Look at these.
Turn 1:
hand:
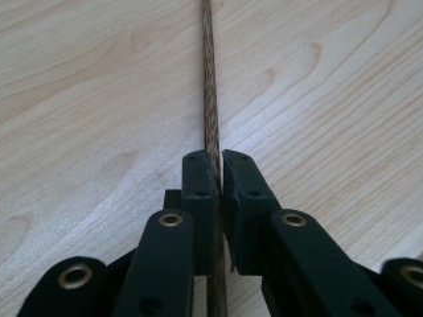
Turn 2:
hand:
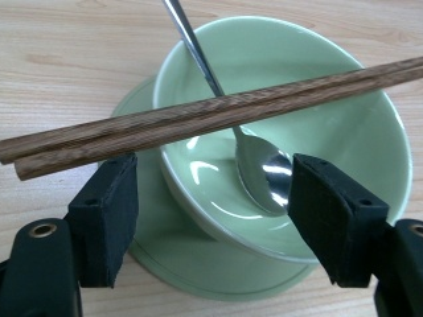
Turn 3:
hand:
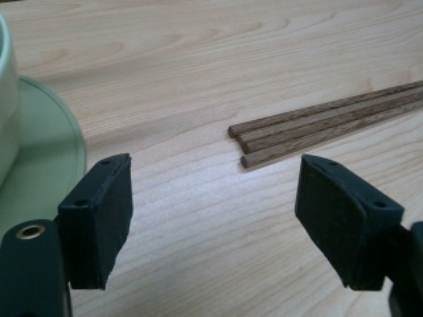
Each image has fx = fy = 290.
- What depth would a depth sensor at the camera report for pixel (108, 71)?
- 0.196 metres
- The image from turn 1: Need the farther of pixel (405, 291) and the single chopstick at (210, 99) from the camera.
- The single chopstick at (210, 99)
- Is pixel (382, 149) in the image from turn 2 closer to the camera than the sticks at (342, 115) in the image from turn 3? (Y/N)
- Y
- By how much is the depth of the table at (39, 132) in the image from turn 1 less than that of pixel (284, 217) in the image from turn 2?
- 0.042 metres
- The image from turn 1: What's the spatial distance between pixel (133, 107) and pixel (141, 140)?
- 0.019 metres
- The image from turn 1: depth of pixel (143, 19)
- 0.163 metres
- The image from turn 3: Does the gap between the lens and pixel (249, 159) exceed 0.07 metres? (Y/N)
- Y
